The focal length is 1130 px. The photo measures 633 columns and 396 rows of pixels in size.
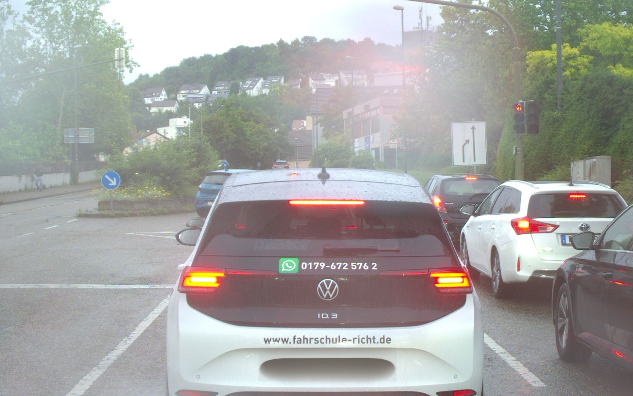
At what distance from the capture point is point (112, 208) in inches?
1407

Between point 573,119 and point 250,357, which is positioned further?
point 573,119

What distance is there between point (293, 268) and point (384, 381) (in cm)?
74

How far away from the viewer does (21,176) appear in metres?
62.8

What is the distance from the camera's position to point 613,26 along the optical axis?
50.4 metres

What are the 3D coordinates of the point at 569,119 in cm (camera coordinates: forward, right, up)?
(3163, 714, 206)

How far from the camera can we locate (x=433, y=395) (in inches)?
227

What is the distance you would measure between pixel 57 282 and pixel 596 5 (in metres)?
41.3

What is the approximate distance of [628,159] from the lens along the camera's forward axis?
27.5 m

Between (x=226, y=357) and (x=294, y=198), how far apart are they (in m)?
0.87

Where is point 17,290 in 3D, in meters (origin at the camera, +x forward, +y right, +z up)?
(14.63, -3.84, -1.25)

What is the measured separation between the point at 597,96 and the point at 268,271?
83.5ft

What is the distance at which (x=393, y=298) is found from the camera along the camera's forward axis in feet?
19.1

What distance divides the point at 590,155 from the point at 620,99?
175 centimetres

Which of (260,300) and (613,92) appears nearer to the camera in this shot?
(260,300)

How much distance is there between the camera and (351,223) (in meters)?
5.81

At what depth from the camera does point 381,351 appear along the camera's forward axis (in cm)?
570

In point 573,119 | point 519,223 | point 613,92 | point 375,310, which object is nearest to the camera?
point 375,310

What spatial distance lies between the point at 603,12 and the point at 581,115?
23777 millimetres

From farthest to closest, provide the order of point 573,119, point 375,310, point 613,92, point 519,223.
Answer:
1. point 573,119
2. point 613,92
3. point 519,223
4. point 375,310

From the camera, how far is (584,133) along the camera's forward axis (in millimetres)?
30270

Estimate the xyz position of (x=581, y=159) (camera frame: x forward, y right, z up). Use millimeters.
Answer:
(30243, 7147, 910)

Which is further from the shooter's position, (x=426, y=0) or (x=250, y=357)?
(x=426, y=0)
